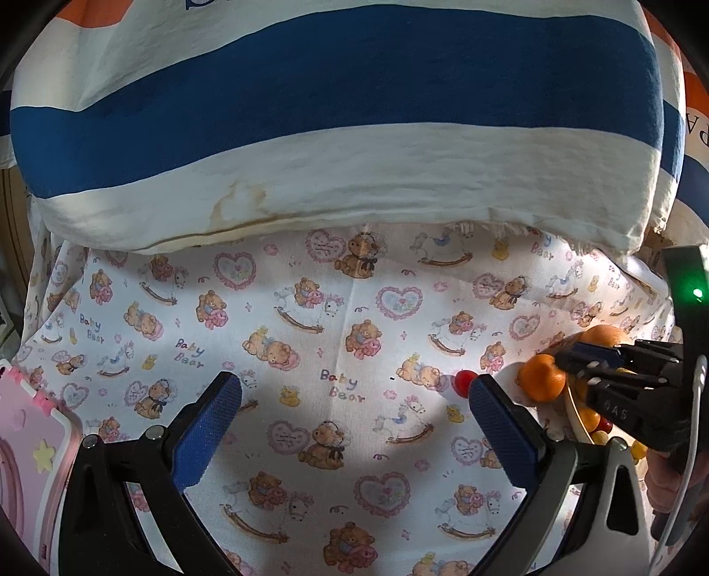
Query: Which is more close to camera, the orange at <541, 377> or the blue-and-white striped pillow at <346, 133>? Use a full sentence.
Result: Out of the orange at <541, 377> and the blue-and-white striped pillow at <346, 133>, closest to the camera is the blue-and-white striped pillow.
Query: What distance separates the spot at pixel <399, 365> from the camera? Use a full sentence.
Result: The image puts the spot at pixel <399, 365> at a depth of 226 mm.
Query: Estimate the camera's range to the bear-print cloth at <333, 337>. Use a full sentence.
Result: The bear-print cloth at <333, 337> lies at roughly 222 mm from the camera.
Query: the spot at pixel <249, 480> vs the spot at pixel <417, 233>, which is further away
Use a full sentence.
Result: Between the spot at pixel <249, 480> and the spot at pixel <417, 233>, the more distant from the lens is the spot at pixel <417, 233>.
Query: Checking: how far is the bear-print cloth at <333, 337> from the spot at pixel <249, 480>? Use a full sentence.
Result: Going straight from the bear-print cloth at <333, 337> to the spot at pixel <249, 480> covers 131 mm.
